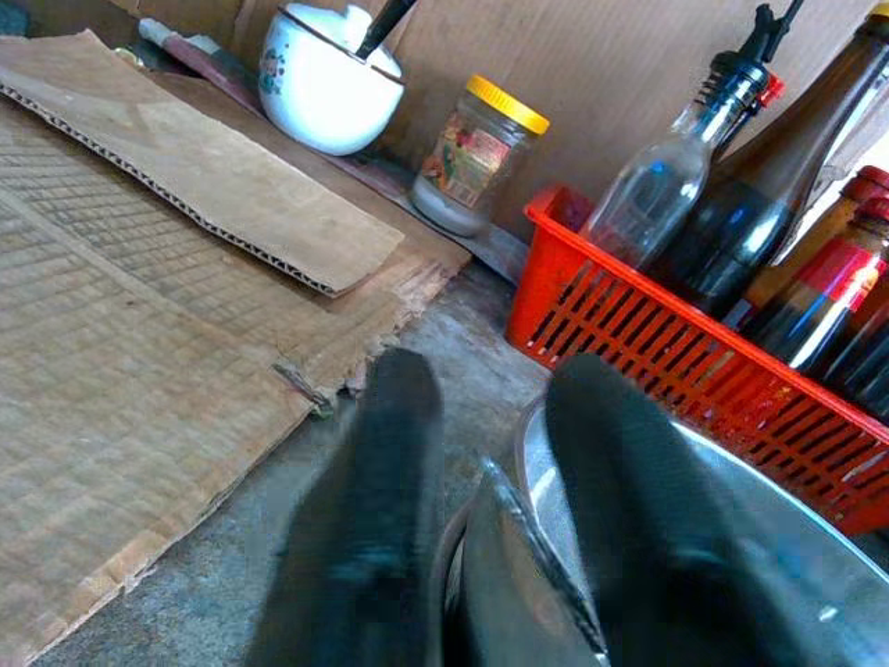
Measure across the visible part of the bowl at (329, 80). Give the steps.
Actual size ≈ 11.6 cm
Edge pixels: (260, 74), (403, 87)
Apparent size = sqrt((403 - 260)^2 + (87 - 74)^2) = 144 px
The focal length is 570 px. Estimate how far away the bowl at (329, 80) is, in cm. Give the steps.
Distance from the camera = focal length * actual size / apparent size = 570 * 11.6 / 144 = 45.9 cm
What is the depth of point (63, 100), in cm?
28.6
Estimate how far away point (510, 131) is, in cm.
44.9
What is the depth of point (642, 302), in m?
0.324
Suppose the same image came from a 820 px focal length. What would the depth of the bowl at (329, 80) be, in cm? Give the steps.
Distance from the camera = focal length * actual size / apparent size = 820 * 11.6 / 144 = 66.1 cm
